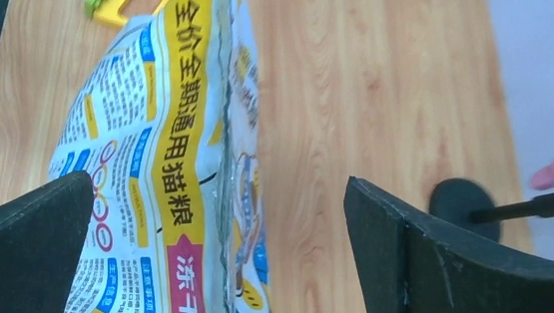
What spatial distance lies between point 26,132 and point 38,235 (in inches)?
14.17

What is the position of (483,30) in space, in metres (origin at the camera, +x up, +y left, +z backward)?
(0.208, -0.336, -0.723)

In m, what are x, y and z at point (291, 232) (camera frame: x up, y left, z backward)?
(-0.086, -0.016, -0.497)

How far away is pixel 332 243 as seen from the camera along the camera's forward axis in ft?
1.69

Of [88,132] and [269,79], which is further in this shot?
[269,79]

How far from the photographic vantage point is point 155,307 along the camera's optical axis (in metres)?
0.23

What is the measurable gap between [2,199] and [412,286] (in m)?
0.41

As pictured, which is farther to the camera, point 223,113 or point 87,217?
point 223,113

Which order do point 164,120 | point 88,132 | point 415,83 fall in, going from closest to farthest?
point 164,120
point 88,132
point 415,83

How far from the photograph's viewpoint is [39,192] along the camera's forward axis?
0.12 meters

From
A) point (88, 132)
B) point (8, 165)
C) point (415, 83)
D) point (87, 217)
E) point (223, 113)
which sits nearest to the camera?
point (87, 217)

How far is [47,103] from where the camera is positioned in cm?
42.2

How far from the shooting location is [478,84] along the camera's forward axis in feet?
2.24

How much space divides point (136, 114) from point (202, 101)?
0.06 meters

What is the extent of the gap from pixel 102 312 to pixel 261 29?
41.0 cm

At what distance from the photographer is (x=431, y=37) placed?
2.198 feet

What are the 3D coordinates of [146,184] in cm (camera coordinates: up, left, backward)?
(-1.6, 7.3, -23.4)

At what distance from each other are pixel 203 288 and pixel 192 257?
17mm

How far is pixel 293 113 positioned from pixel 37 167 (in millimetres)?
298

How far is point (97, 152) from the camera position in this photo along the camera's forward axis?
277 mm

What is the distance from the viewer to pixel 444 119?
0.64 meters

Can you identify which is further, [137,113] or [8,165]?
[8,165]

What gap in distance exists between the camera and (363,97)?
0.59 m
